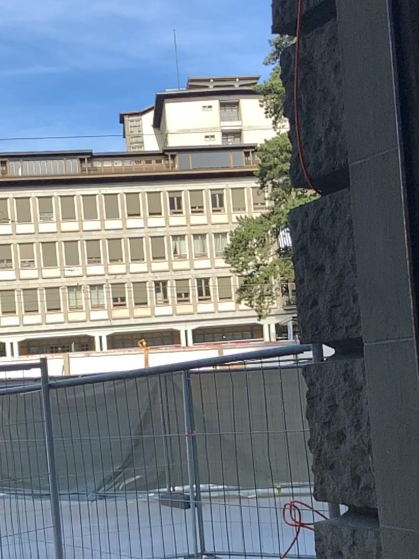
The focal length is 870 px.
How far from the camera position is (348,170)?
97.4 inches

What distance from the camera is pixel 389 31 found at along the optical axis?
81.1 inches

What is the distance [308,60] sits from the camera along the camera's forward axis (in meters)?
2.73

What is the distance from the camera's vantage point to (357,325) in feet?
8.03

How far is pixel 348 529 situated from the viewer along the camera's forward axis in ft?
8.41

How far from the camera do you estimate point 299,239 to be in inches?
109

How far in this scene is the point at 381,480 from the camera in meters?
2.38

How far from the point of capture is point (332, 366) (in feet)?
8.28

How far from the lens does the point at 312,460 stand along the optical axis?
265cm
